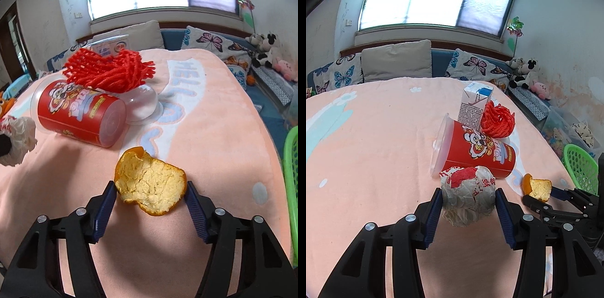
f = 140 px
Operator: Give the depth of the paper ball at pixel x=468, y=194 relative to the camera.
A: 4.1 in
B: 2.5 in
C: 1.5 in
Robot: A
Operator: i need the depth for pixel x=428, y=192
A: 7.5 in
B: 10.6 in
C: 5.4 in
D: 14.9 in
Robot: A
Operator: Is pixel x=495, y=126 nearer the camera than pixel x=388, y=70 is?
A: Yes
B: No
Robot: A
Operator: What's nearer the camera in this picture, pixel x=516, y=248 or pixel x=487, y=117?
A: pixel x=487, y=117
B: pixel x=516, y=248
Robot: B
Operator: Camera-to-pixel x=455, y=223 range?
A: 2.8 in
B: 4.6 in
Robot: B
